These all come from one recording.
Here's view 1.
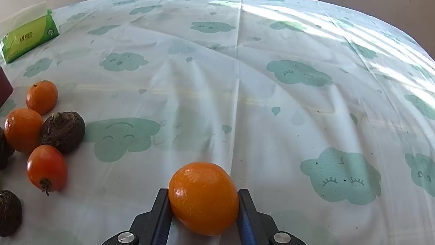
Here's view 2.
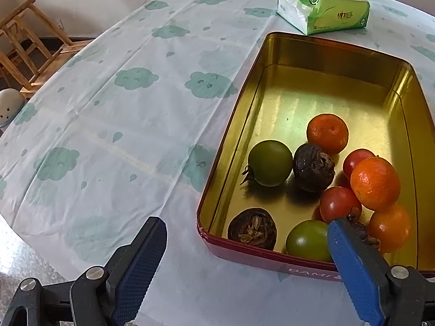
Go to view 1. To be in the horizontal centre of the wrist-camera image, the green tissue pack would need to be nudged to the right.
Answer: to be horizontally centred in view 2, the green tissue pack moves left.
